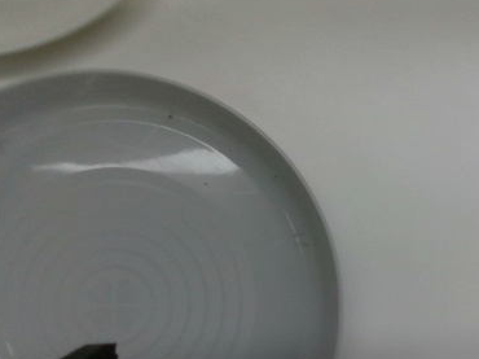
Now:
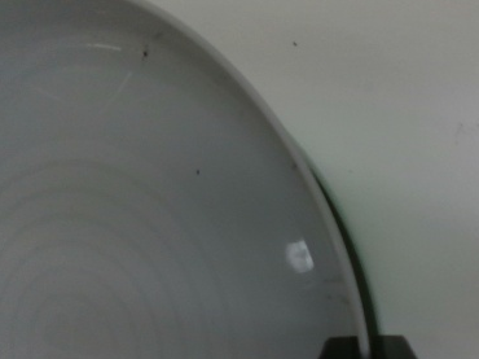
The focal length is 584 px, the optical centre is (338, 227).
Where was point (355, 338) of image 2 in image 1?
on the gripper
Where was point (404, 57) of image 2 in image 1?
out of view
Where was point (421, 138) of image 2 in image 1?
out of view
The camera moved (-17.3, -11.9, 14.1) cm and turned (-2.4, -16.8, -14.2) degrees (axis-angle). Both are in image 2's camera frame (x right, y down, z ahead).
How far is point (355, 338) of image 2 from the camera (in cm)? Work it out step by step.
Match in image 1: it moves with the camera, so can't triangulate
Depth by eye: about 11.5 cm
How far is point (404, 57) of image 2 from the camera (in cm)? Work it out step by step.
Match in image 1: out of view, so can't triangulate
Depth by eye: about 15.1 cm
